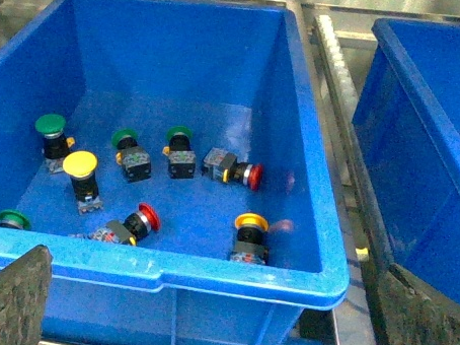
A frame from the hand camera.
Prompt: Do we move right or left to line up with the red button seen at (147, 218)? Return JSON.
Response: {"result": "left"}

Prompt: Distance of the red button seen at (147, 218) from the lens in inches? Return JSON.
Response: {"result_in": 18.4}

